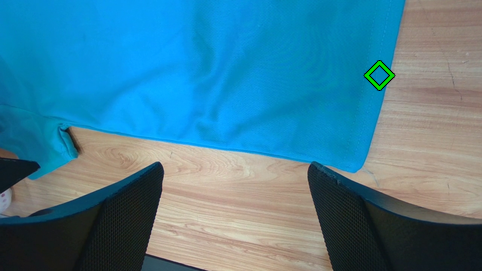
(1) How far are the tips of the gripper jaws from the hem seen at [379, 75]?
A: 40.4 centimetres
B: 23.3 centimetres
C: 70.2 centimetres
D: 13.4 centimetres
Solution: D
